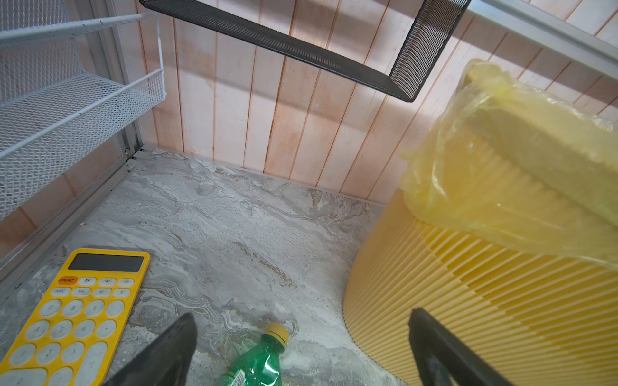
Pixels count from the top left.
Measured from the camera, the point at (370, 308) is 268 mm away.
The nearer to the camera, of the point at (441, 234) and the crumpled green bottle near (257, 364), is the point at (441, 234).
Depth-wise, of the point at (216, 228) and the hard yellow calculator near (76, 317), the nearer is the hard yellow calculator near (76, 317).
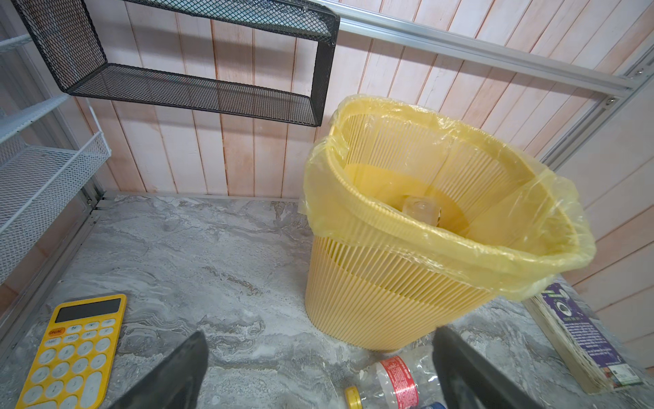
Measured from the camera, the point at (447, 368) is 84 mm away.
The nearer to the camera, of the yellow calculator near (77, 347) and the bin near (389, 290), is the bin.
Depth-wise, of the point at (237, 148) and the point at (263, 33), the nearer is the point at (263, 33).
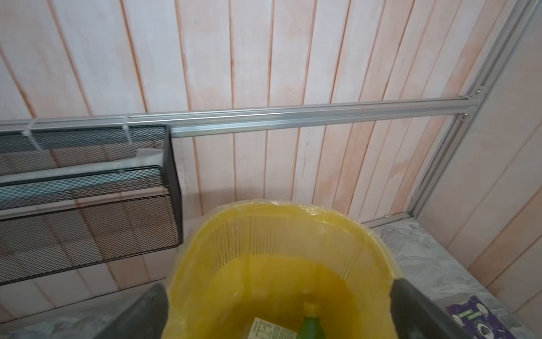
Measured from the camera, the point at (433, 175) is 705 mm away.
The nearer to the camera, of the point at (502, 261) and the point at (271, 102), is the point at (271, 102).
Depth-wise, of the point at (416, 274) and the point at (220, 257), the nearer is the point at (220, 257).
